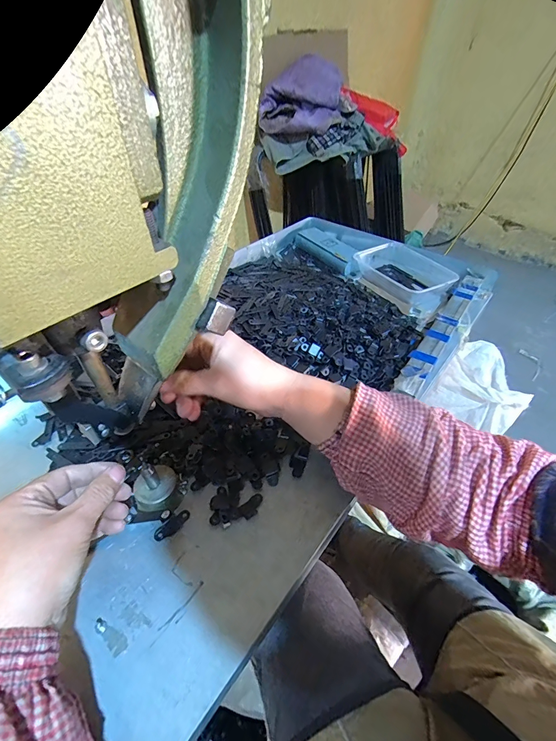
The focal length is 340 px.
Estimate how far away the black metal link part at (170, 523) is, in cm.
31.0
